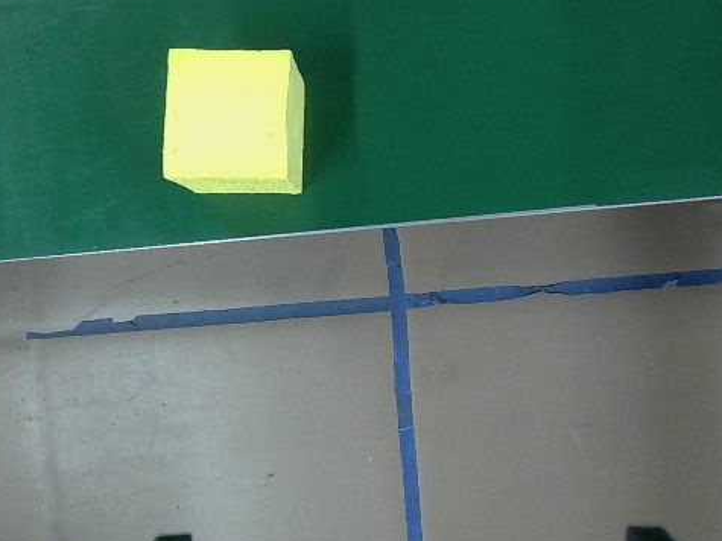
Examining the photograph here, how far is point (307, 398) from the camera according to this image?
480 millimetres

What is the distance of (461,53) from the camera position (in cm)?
39.3

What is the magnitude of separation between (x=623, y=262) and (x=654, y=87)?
0.126 m

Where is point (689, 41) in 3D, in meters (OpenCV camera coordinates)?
(0.180, -0.125, 0.389)

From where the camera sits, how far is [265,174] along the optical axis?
1.138 feet

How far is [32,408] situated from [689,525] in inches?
18.12

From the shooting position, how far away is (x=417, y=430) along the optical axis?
479 mm

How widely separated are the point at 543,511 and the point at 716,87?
0.950ft

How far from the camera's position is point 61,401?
48.5cm

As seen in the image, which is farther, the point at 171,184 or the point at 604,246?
the point at 604,246

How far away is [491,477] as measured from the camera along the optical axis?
0.479 metres

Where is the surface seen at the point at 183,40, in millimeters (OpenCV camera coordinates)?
(-100, -129, 398)

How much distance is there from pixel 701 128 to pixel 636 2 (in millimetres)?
78

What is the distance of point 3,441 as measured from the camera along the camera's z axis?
487mm

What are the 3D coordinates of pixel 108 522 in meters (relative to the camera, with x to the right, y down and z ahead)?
(-0.177, 0.177, 0.488)

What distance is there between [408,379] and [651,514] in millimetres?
191

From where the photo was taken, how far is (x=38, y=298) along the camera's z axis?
0.482m

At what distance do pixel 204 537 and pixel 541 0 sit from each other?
406 millimetres

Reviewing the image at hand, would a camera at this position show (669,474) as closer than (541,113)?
No

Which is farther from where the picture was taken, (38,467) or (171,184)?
(38,467)

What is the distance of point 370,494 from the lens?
48.2cm
